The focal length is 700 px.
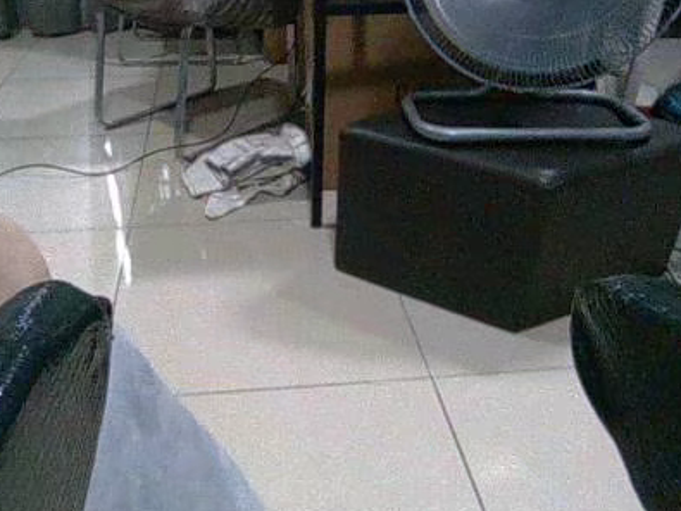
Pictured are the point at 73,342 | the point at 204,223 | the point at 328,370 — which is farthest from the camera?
the point at 204,223

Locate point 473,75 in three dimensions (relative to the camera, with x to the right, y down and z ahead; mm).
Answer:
(208, -284, 1123)

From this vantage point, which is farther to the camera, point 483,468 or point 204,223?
point 204,223

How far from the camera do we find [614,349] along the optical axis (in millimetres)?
95

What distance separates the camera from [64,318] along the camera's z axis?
3.24 inches

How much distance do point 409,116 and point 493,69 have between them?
0.490 feet

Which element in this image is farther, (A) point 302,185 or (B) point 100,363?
(A) point 302,185

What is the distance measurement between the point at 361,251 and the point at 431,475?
45.3cm

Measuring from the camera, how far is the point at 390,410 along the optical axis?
1043 millimetres

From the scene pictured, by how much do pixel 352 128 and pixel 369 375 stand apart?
408 mm

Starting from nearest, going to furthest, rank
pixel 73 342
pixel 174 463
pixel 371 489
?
pixel 73 342
pixel 174 463
pixel 371 489

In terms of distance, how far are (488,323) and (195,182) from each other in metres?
0.741

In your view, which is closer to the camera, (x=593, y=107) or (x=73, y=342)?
(x=73, y=342)

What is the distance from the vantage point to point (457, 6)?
108.9cm

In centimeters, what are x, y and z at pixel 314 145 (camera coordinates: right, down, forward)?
(-5.3, -21.5, 138.3)

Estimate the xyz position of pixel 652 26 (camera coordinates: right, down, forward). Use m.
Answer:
(0.465, -0.342, 1.081)

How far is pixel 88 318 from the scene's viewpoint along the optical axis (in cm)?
8.7

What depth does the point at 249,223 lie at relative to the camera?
145.9 centimetres

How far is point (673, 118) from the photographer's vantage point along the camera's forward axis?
4.283 ft

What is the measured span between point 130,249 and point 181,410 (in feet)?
2.411

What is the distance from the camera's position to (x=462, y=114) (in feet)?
3.875

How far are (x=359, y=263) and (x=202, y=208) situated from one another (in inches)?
16.34

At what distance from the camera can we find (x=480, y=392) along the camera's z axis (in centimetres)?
107.4
